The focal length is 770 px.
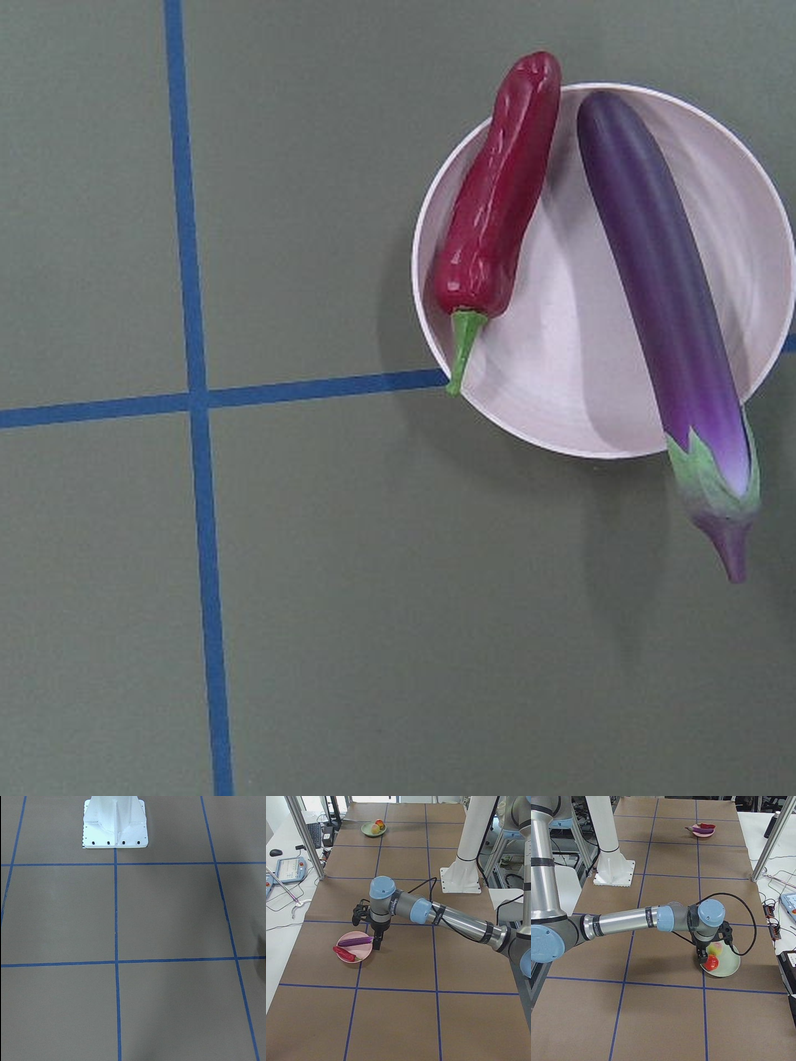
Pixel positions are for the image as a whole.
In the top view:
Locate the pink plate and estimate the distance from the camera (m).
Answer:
(576, 363), 0.415 m

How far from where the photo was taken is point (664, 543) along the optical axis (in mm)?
408

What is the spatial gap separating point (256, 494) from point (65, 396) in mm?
119

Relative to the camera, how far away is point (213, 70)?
1.450 feet

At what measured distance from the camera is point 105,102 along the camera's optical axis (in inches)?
17.41

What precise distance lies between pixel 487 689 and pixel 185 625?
163 mm

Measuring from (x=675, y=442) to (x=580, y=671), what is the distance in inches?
5.35

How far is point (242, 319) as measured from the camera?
42.7cm

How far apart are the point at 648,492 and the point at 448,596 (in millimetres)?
121

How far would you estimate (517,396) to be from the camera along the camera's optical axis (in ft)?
1.344

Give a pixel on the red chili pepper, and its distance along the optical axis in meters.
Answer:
(494, 191), 0.386 meters

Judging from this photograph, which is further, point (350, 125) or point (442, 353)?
point (350, 125)

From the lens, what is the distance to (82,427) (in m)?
0.424

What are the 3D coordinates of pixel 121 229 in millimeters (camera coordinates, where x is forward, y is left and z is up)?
(434, 155, 94)

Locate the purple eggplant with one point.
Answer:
(665, 280)

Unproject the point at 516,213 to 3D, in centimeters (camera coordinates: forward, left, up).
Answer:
(38.9, -6.0, 9.4)

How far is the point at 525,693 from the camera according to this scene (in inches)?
15.82

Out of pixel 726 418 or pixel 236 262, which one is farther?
pixel 236 262

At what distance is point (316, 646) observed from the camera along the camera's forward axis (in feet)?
1.338
